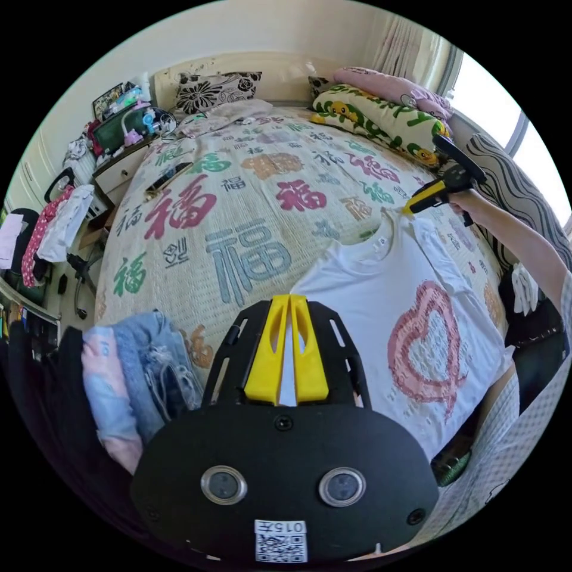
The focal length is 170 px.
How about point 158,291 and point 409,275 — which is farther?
point 409,275

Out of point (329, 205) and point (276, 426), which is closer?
point (276, 426)

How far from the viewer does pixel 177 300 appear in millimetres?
217

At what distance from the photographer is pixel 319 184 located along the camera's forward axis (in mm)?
338

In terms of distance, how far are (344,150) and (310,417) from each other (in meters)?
0.696

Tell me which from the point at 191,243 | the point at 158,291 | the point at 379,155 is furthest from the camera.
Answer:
the point at 379,155

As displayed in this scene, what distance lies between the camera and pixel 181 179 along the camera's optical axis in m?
0.330

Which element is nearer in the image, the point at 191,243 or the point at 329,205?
the point at 191,243

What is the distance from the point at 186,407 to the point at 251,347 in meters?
0.124

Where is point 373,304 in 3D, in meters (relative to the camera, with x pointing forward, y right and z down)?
(0.237, 0.130, 0.019)

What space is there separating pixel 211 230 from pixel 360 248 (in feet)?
0.866

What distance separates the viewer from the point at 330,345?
0.080 metres

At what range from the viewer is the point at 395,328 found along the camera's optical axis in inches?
8.77

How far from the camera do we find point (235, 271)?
0.242 metres

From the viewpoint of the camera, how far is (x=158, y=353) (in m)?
0.130

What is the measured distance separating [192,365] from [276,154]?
1.790 feet

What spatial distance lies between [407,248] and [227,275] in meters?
0.341

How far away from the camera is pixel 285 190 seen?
31.8cm

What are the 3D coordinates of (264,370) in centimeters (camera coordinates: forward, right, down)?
(6.9, -1.1, 3.4)

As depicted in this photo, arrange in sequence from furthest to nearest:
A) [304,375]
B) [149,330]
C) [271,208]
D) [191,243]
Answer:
[271,208] → [191,243] → [149,330] → [304,375]

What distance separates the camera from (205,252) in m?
0.249

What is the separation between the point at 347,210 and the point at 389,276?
0.159 meters

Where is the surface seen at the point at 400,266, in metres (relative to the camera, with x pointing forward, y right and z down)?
(0.269, 0.207, -0.049)
